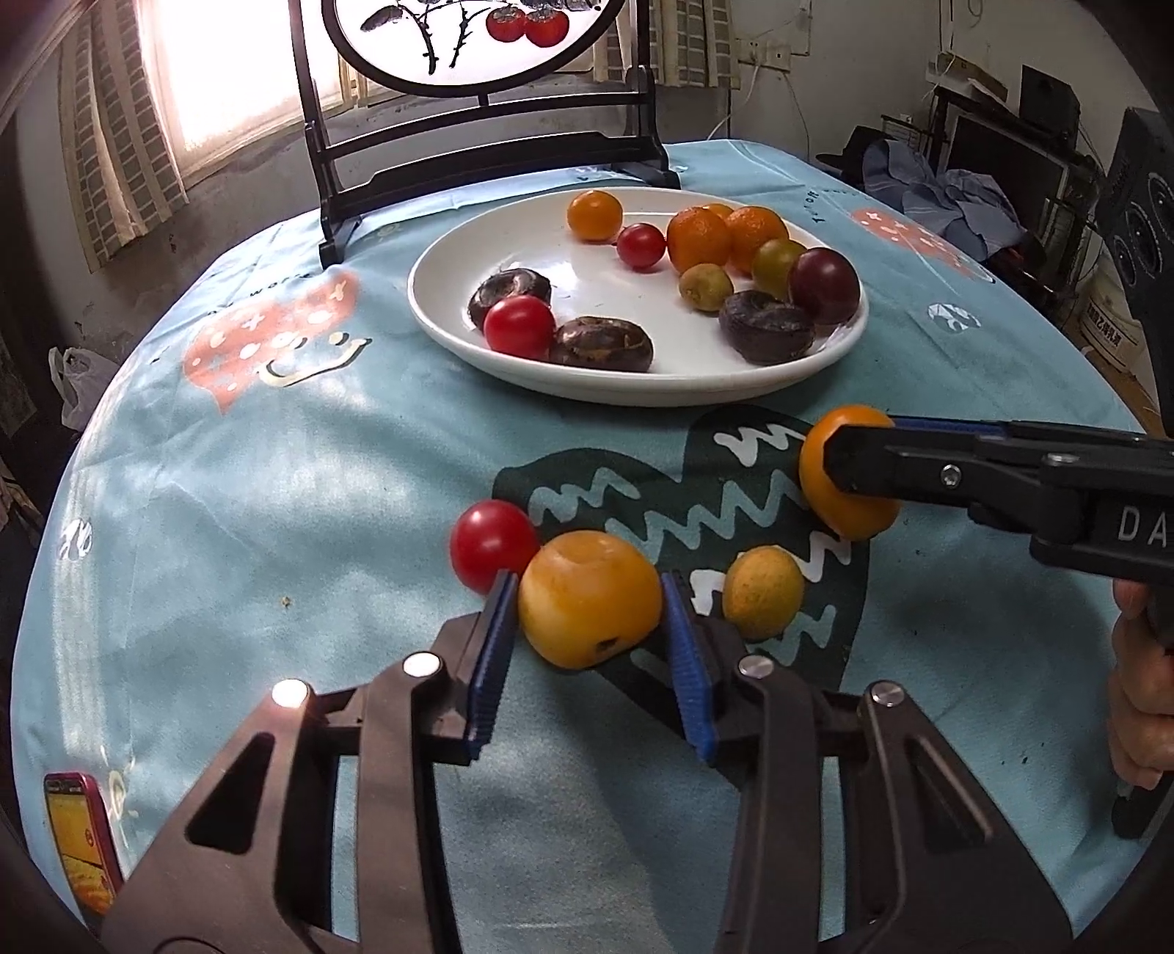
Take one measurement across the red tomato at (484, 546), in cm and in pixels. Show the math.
Physical size: about 2.8 cm
Endpoints: (451, 565), (530, 521)
Size in pixels = sqrt((530 - 451)^2 + (565 - 521)^2) = 90 px
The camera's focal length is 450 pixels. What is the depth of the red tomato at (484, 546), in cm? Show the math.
Distance from the camera = focal length * physical size / size in pixels = 450 * 2.8 / 90 = 14.0 cm
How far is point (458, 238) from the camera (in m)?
0.262
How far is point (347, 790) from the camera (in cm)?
9.4
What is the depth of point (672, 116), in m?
0.855
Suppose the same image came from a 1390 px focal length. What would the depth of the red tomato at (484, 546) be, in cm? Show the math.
Distance from the camera = focal length * physical size / size in pixels = 1390 * 2.8 / 90 = 43.2 cm
